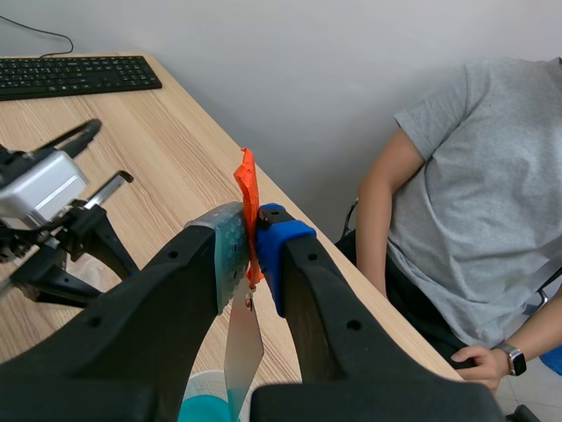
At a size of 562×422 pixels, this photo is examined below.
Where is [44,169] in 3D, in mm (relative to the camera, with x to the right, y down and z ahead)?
(-142, -24, 200)

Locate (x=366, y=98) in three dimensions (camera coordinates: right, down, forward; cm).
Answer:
(21.3, -29.2, 90.7)

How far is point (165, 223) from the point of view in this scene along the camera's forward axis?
20.35 inches

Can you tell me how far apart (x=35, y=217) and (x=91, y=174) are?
0.38 m

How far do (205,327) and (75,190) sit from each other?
0.16 meters

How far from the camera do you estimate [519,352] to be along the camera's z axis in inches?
27.89

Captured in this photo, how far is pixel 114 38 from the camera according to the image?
0.82 meters

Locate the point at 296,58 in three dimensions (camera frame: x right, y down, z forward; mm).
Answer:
(26, -371, 841)

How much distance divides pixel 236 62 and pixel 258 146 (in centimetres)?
24.9

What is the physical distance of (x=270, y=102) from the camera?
923 mm

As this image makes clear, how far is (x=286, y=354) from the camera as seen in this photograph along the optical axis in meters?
0.43

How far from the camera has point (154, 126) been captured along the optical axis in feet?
2.17

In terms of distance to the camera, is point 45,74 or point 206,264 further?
point 45,74

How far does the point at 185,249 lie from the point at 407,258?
73.7cm

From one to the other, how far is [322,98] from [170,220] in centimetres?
56.6

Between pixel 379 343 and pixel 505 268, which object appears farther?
pixel 505 268

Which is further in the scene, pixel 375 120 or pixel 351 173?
pixel 351 173

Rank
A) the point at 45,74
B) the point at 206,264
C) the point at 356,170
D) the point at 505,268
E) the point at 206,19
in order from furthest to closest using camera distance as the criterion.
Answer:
the point at 356,170
the point at 206,19
the point at 505,268
the point at 45,74
the point at 206,264

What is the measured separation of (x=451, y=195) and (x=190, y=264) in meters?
0.74

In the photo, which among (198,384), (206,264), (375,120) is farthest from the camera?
(375,120)

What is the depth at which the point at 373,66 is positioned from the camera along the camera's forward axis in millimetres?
847

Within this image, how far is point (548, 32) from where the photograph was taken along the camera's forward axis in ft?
2.55

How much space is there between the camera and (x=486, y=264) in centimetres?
70.9
